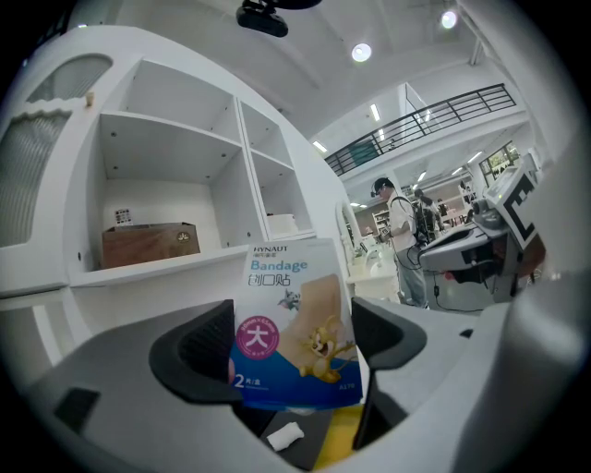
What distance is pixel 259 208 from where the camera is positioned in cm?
37.0

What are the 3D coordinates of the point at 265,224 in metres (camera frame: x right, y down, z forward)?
(-0.078, -0.032, 0.375)

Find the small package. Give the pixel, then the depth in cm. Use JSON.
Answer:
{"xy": [294, 324], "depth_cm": 8.6}

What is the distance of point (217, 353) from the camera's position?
6.3 cm

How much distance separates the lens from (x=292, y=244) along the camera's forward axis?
4.77 inches

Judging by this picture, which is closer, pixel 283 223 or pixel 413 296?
pixel 283 223

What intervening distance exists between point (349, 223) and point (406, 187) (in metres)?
4.454

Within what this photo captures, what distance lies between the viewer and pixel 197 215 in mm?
435

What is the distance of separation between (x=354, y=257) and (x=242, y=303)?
1.470 meters

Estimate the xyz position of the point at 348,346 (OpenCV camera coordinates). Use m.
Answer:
(0.036, 0.074, 0.075)

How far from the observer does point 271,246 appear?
0.119m

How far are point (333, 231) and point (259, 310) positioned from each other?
4.339 feet

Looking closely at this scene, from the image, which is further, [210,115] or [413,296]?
[413,296]

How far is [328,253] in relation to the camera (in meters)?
0.117

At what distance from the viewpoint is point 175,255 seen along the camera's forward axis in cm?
22.3

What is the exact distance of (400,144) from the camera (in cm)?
286.1

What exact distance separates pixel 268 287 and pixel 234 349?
5.1cm

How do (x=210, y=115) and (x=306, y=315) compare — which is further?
(x=210, y=115)
